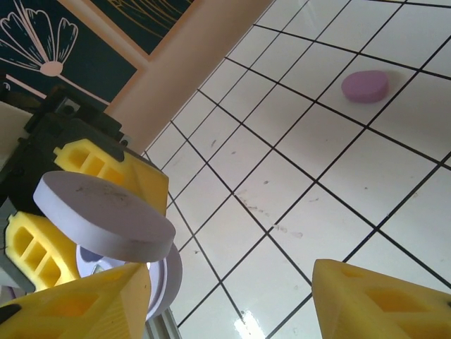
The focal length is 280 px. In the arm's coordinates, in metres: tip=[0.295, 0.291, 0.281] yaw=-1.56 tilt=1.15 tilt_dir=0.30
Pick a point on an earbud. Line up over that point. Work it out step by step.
Earbud: pixel (365, 86)
Going straight down, the gripper lands at: (378, 331)
Gap right in the image ≈ 0.075 m, after correcting for the viewing angle (in raw pixels, the point is left of the landing spot)
Gap up in the image ≈ 0.287 m
Image right, in the arm's axes = (cos(yaw), sin(yaw)) = (cos(-1.56), sin(-1.56)) = (0.011, -1.000)
Image up, in the arm's axes = (-sin(yaw), cos(yaw)) = (1.000, 0.011)
Move = gap right * image right + gap up * image up = 0.075 * (0.011, -1.000) + 0.287 * (1.000, 0.011) = (0.288, -0.072) m
New position = tip + move = (0.295, 0.291) + (0.288, -0.072) = (0.583, 0.219) m
Length of the move = sqrt(0.288^2 + (-0.072)^2) = 0.297 m
Already lined up (within 0.02 m)? 0.297 >= 0.02, so no
